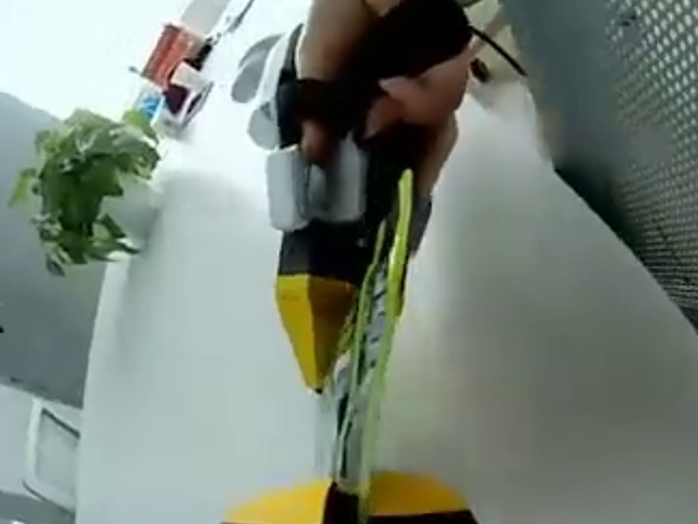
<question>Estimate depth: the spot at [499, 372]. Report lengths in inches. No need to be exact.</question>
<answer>roughly 7 in</answer>
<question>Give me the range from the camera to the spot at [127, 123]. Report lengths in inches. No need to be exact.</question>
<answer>roughly 35 in</answer>
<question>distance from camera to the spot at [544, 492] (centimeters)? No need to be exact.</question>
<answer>roughly 14 cm</answer>
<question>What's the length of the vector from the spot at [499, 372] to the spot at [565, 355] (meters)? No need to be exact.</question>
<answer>roughly 0.03 m</answer>
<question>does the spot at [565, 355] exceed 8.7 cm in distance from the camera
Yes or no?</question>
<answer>yes</answer>
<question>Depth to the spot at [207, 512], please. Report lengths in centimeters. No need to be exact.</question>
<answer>roughly 33 cm</answer>
